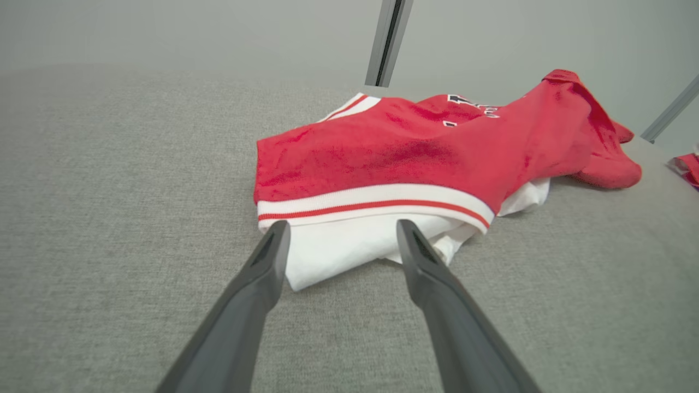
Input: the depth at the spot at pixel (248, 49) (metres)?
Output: 0.609 m
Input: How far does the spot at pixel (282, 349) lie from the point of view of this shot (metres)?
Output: 0.122 m
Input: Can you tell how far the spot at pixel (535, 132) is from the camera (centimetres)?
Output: 20.7 cm
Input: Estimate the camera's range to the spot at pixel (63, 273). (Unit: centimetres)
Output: 12.5 cm
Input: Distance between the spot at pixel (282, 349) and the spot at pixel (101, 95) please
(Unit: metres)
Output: 0.300 m
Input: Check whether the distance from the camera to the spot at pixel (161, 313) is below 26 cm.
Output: yes
